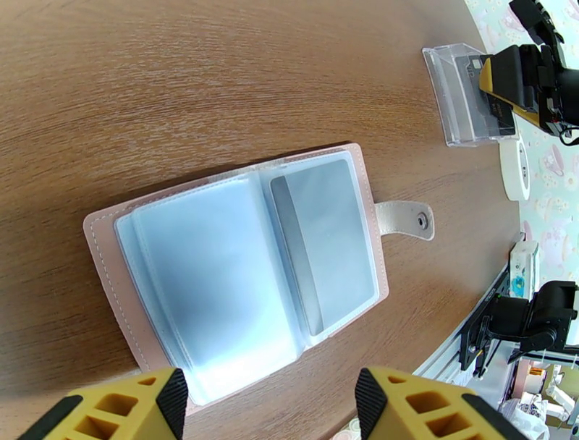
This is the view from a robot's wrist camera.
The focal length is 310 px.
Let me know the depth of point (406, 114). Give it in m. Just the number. 0.212
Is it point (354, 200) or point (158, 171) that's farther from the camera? point (354, 200)
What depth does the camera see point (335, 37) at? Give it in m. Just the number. 0.174
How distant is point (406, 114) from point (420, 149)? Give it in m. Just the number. 0.031
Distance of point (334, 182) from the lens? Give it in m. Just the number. 0.158
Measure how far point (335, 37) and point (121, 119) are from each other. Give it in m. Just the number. 0.149
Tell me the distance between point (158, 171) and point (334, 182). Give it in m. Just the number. 0.088
